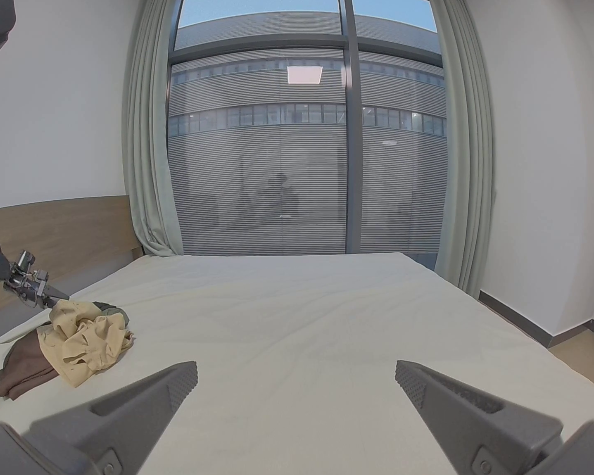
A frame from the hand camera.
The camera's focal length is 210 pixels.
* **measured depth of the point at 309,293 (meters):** 0.85
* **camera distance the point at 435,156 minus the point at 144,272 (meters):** 0.33
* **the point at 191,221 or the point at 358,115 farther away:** point at 191,221
